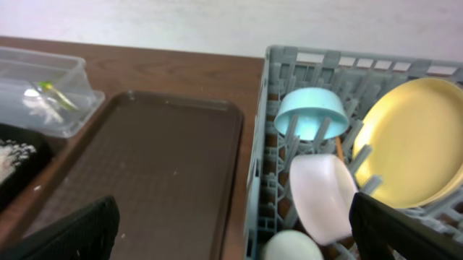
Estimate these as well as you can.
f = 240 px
The large dark brown serving tray at (156, 159) within 19 centimetres of the fingers' ends? Answer: No
how far left-right is the light-blue bowl at (314, 103) relative to the hand
I need it in centimetres. Answer: 12.4 centimetres right
If the hand keeps moving straight where it points, how far until the fingertips are level with the light-blue bowl at (314, 103) in centimetres? Answer: ~26.0 centimetres
